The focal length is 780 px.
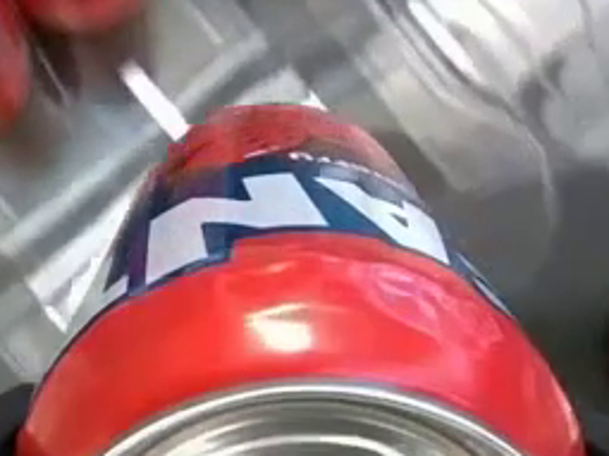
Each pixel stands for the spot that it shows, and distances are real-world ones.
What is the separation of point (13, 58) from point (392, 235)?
25.2 centimetres

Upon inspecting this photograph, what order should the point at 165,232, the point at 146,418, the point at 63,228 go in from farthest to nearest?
1. the point at 63,228
2. the point at 165,232
3. the point at 146,418

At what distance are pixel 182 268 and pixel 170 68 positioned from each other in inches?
11.08

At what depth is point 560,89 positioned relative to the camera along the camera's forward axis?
36.8 centimetres

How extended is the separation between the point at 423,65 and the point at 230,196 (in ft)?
0.916

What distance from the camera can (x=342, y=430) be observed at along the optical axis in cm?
6.9

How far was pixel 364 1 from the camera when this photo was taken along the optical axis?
361 millimetres

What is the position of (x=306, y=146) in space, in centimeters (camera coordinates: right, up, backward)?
(0.0, 1.2, -12.1)

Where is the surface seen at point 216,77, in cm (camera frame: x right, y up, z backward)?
(-4.0, 6.6, -34.8)

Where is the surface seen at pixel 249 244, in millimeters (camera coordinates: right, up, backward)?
(-6, -2, -80)

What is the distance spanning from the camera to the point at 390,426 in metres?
0.069

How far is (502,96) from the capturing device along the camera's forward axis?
364mm

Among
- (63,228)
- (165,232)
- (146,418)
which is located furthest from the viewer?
(63,228)

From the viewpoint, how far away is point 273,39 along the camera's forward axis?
0.354 metres

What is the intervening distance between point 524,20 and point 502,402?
326mm

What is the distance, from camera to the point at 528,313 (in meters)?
0.352

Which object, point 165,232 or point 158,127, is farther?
point 158,127

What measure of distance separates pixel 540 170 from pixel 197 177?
0.279 m

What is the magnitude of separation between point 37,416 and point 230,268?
0.089 ft

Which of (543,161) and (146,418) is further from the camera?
(543,161)

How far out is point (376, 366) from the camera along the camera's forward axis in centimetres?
6.9

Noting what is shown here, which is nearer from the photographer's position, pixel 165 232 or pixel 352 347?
pixel 352 347

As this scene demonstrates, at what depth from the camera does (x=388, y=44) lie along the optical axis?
360mm
